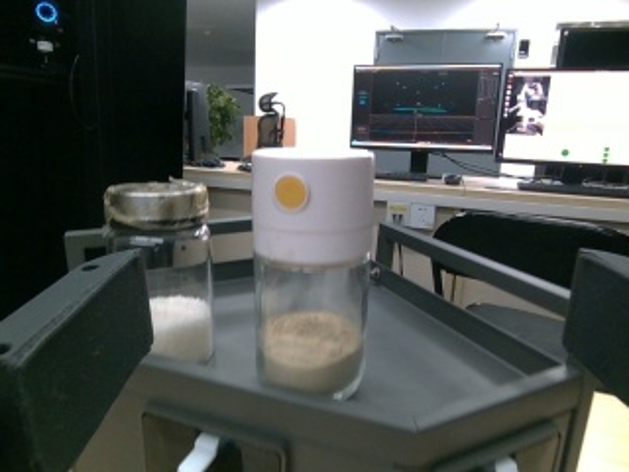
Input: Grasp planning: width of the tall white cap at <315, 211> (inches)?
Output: approx. 2.3 in
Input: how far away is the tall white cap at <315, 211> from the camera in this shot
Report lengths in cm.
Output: approx. 19.5 cm
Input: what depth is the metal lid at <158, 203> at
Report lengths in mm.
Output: approx. 235 mm
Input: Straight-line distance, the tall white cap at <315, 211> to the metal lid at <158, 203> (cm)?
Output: approx. 9.6 cm
